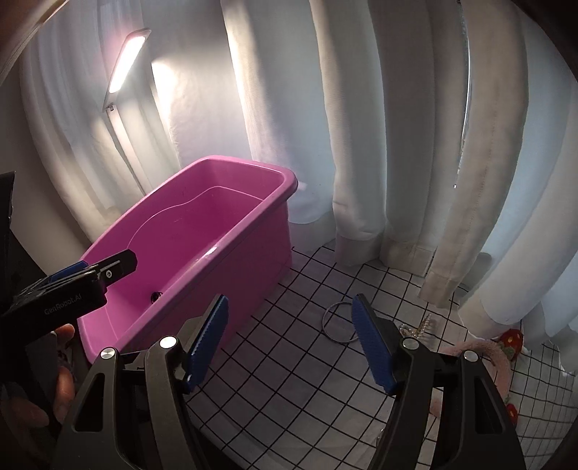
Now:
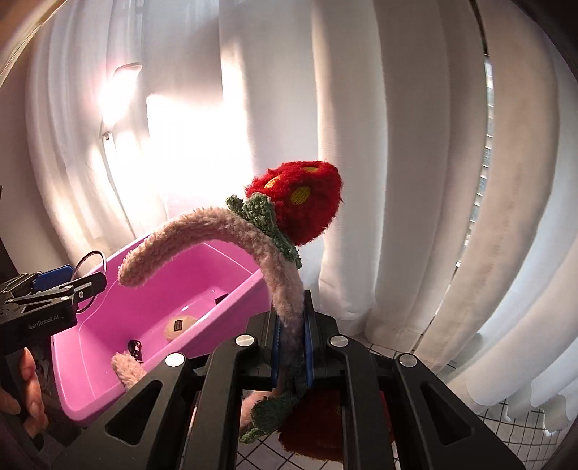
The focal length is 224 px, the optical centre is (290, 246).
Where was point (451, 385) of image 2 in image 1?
[467, 306]
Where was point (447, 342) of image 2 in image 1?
[459, 252]
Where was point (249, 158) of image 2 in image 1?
[260, 96]
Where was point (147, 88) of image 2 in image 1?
[150, 54]
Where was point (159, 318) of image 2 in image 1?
[180, 266]
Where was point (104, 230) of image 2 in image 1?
[115, 199]
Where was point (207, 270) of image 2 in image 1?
[223, 213]
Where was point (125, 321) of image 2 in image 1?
[147, 273]
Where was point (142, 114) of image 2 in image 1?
[142, 83]
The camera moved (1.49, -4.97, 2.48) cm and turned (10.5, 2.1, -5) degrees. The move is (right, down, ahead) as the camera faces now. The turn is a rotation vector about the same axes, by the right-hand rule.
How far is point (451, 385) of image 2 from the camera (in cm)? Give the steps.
In image 1: (467, 306)
Lens distortion: too large to triangulate
Depth by eye ≈ 22.8 cm
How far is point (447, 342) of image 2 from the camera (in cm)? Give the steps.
In image 1: (459, 252)
Lens distortion: too large to triangulate
Depth by eye ≈ 20.8 cm
